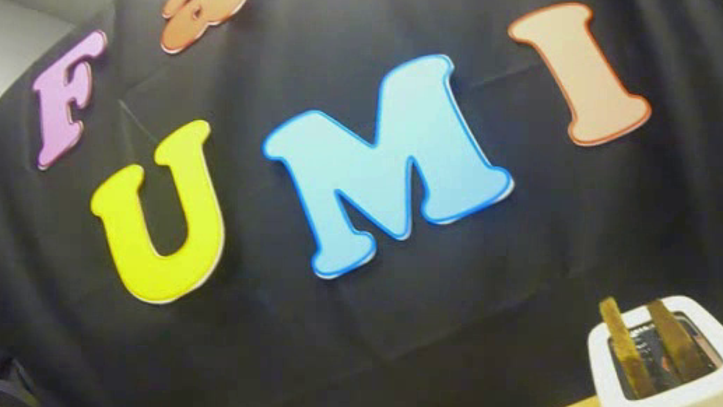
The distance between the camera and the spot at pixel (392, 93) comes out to 75.7 centimetres.
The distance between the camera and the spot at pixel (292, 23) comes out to 82.0 centimetres.
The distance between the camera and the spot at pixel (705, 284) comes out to 61.0 centimetres.
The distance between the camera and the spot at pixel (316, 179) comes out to 76.0 centimetres.
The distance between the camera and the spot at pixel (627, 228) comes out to 64.7 centimetres.
